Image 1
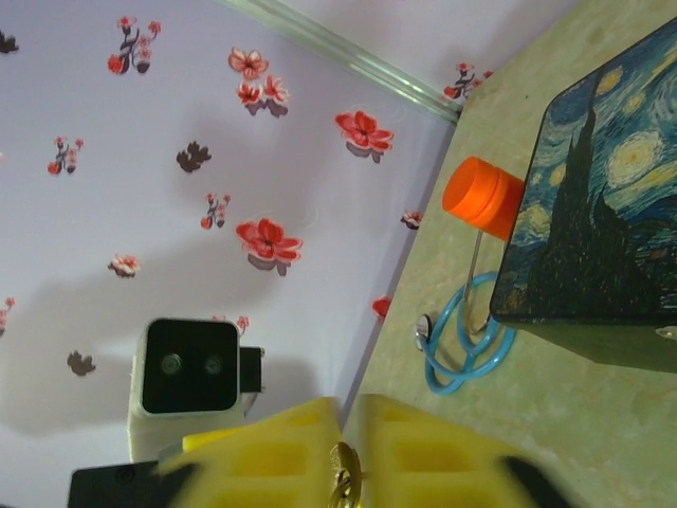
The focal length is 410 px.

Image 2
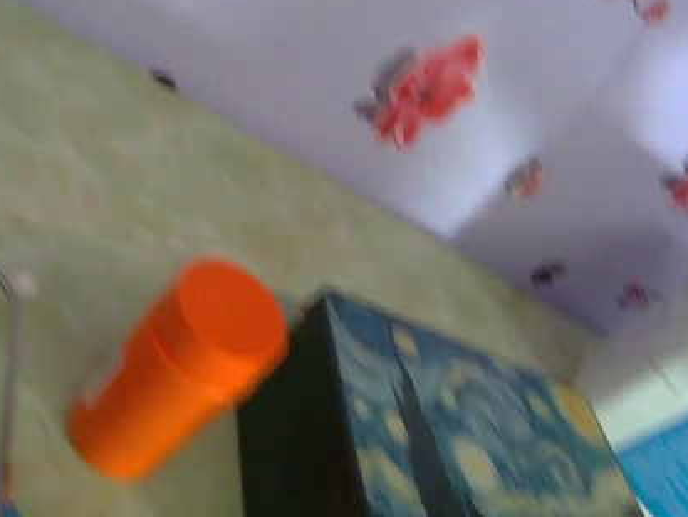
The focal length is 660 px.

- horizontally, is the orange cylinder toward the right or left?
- Left.
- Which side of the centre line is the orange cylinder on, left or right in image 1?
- Right.
